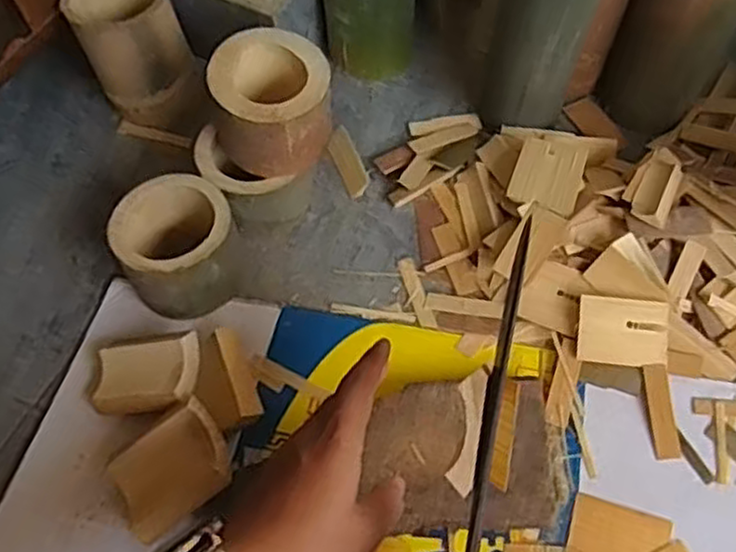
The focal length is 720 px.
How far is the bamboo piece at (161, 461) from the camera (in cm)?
49.2
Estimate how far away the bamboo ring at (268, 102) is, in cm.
57.9
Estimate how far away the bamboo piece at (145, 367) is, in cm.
53.1
